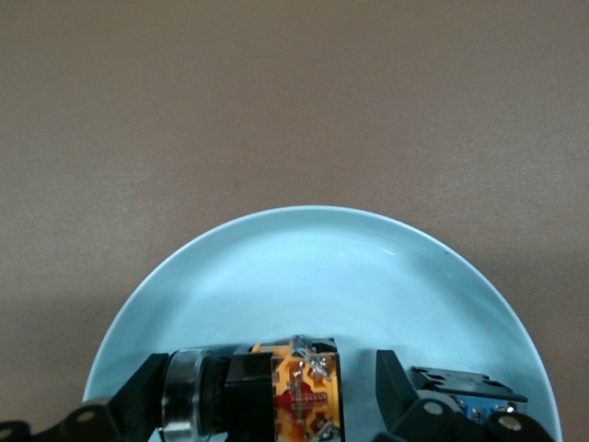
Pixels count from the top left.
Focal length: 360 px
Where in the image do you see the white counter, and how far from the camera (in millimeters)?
This image doesn't seem to have a white counter in it.

